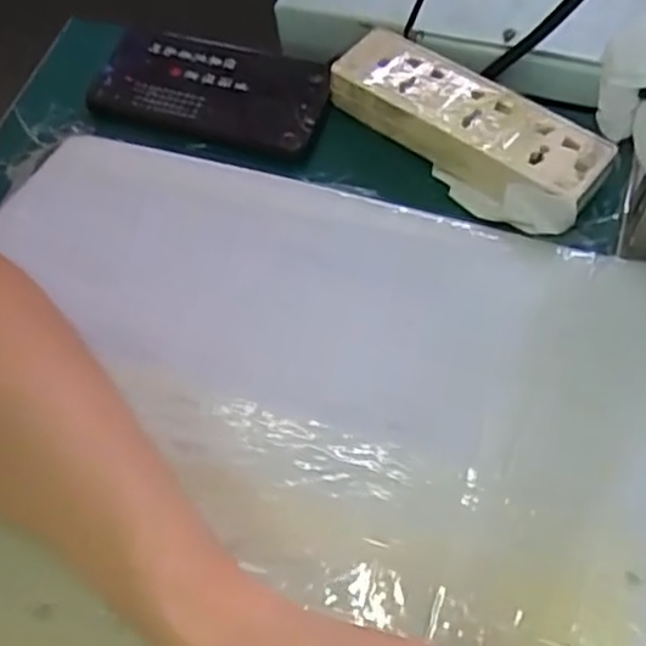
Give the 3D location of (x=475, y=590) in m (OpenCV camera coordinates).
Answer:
(0.067, 0.118, 0.326)

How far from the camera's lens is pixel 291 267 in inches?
16.07

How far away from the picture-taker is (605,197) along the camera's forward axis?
423 mm

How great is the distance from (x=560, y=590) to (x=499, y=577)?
1.04 inches

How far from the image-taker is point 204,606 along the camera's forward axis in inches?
10.67

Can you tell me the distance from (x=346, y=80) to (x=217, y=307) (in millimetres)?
162

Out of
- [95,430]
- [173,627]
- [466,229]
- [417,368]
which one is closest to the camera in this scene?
[173,627]

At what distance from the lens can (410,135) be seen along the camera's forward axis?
438 mm

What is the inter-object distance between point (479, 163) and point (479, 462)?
170 millimetres

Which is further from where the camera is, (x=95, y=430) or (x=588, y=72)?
(x=588, y=72)

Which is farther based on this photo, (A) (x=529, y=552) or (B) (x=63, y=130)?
(B) (x=63, y=130)

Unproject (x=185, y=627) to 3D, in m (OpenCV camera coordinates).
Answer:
(-0.050, 0.111, 0.269)

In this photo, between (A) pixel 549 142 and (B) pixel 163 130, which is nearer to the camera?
(A) pixel 549 142

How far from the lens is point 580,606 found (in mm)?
320

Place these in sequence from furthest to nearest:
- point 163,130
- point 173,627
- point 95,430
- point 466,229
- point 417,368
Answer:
point 163,130
point 466,229
point 417,368
point 95,430
point 173,627

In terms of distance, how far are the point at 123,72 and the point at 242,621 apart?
0.372 meters

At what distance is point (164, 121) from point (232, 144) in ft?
0.172

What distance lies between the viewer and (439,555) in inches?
13.20

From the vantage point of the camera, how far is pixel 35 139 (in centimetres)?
48.6

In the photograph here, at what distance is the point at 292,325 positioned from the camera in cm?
39.4

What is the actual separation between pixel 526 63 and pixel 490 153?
88mm

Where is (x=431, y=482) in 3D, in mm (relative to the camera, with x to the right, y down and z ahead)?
(52, 76, 351)

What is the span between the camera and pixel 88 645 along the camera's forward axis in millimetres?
324
